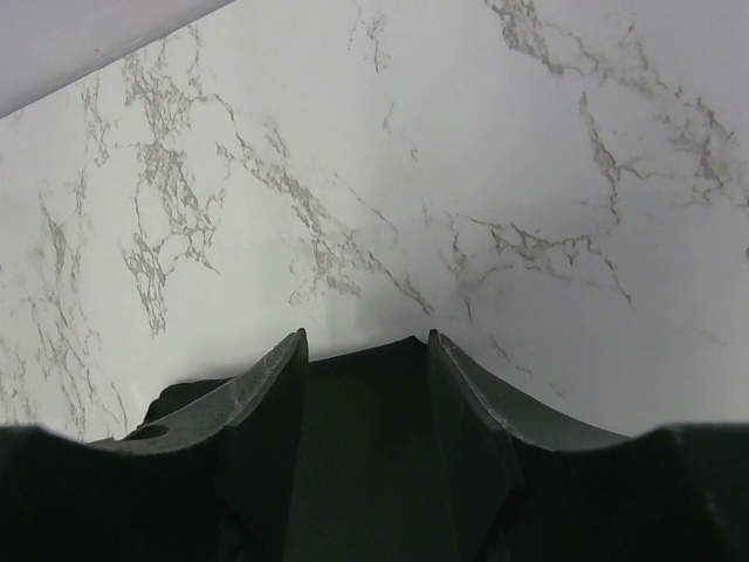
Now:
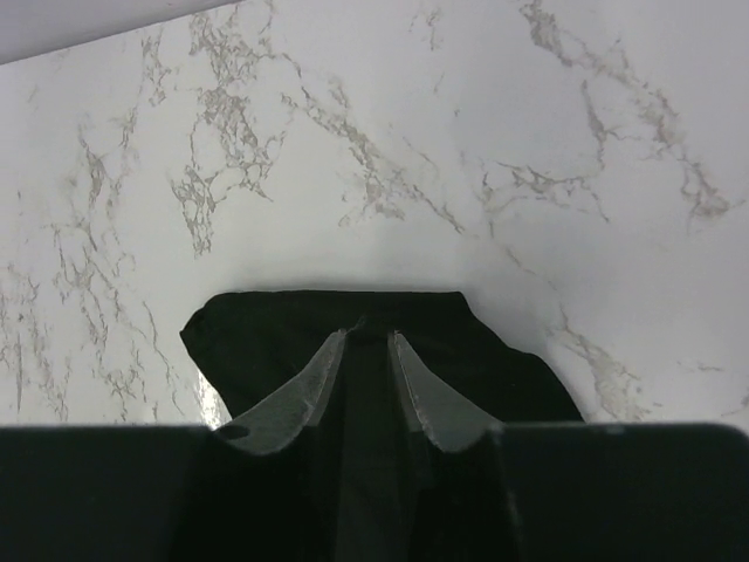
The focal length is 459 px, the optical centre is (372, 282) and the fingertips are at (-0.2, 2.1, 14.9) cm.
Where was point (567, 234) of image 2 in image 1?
[571, 319]
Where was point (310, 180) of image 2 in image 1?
[255, 248]
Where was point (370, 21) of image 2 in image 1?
[302, 42]
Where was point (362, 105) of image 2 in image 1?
[302, 152]
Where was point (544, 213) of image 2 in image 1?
[538, 289]
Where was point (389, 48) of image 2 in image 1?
[326, 75]
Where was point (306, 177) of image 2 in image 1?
[249, 244]
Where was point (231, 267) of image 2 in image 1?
[185, 349]
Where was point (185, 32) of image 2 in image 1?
[119, 79]
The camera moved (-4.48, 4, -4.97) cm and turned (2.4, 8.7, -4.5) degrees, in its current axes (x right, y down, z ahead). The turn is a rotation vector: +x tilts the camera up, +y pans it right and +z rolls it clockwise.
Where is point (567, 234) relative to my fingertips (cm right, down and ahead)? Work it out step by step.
In image 1: (571, 319)
Lens distortion: small
With the camera's turn undone = (571, 319) rotated by (-2.4, -8.7, 4.5) degrees = (490, 348)
Disparity in y = 348 - 234 = 114 px
Pixels from centre = 348 - 282 = 66 px
Depth = (focal length · move down - pixels from centre · move ahead) / disparity = (459 · 4 - 66 · (-4.97)) / 114 = (1836 - (-328.02)) / 114 = 2164.02 / 114 = 19.0 cm
Right of the camera = (x - centre x) · depth / focal length = (567 - 372) · 19.0 / 459 = 8.1 cm
Down from the camera = (y - centre y) · depth / focal length = (234 - 282) · 19.0 / 459 = -2.0 cm
From the fingertips = (right, down, depth) - fingertips = (8.1, -2.0, 19.0) - (-0.2, 2.1, 14.9) = (8.3, -4.1, 4.1) cm
Would the fingertips close on that exact spot? no
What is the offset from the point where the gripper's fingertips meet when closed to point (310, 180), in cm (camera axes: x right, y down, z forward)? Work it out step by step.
In image 1: (255, 248)
Lens distortion: small
With the camera's turn undone = (255, 248) rotated by (-2.4, -8.7, 4.5) degrees = (180, 254)
Disparity in x = 180 - 310 = -130 px
Pixels from centre = 180 - 372 = -192 px
Depth = (focal length · move right - pixels from centre · move ahead) / disparity = (459 · (-4.48) - (-192) · (-4.97)) / (-130) = (-2056.32 - 954.24) / (-130) = -3010.56 / (-130) = 23.2 cm
Right of the camera = (x - centre x) · depth / focal length = (310 - 372) · 23.2 / 459 = -3.1 cm
Down from the camera = (y - centre y) · depth / focal length = (180 - 282) · 23.2 / 459 = -5.2 cm
From the fingertips = (right, down, depth) - fingertips = (-3.1, -5.2, 23.2) - (-0.2, 2.1, 14.9) = (-2.9, -7.3, 8.3) cm
Would the fingertips close on that exact spot? no
